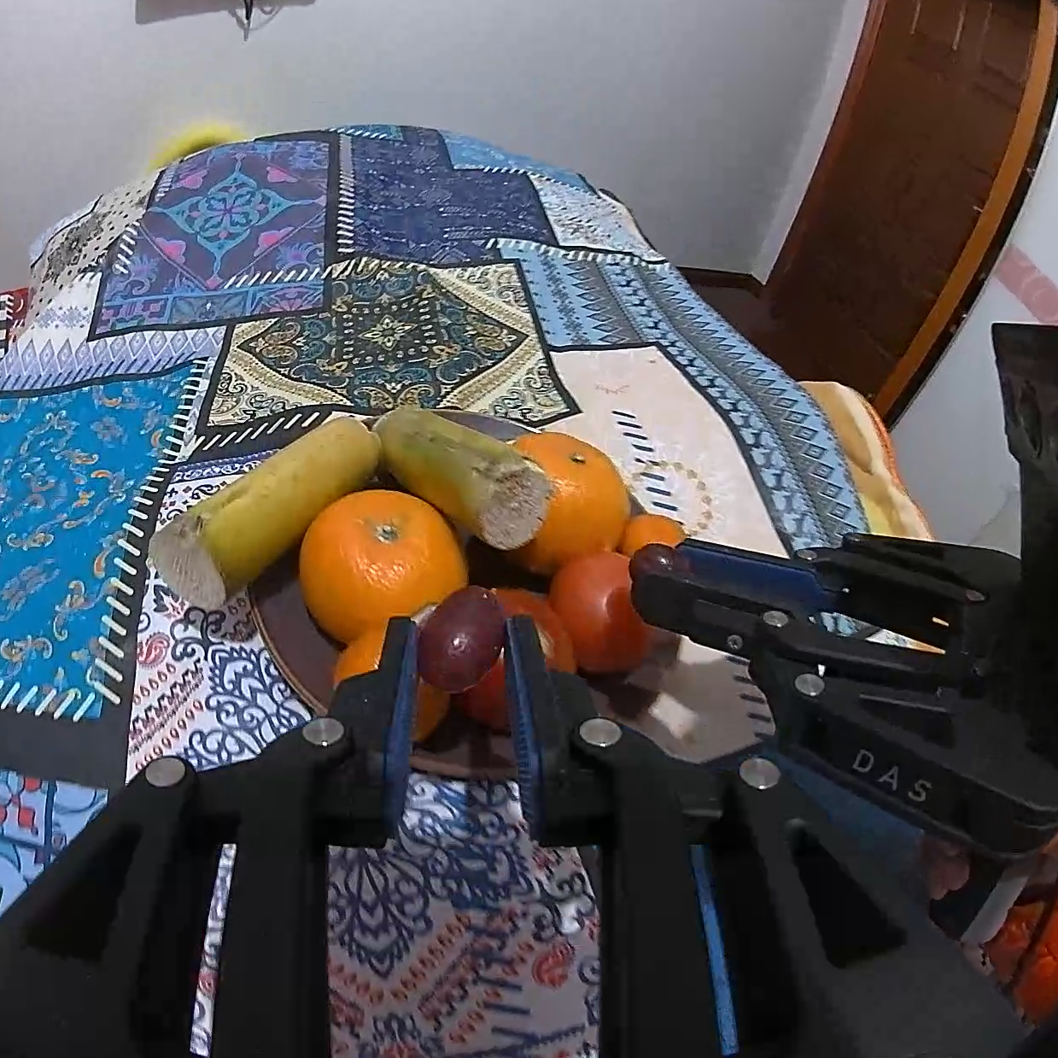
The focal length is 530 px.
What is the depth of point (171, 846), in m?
0.048
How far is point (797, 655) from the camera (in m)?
0.102
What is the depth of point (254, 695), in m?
0.179
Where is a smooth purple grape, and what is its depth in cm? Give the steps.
Location: (461, 640)
Edge pixels: (429, 683), (496, 595)
Apparent span = √((496 − 429)² + (683 − 595)²) = 111 px
Actual span ≈ 2.7 cm
Distance from the camera = focal length × actual span / apparent span = 530 × 2.7 / 111 = 12.9 cm
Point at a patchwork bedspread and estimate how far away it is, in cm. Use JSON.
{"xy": [252, 292], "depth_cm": 37.0}
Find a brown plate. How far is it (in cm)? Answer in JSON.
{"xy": [461, 747], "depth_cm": 16.7}
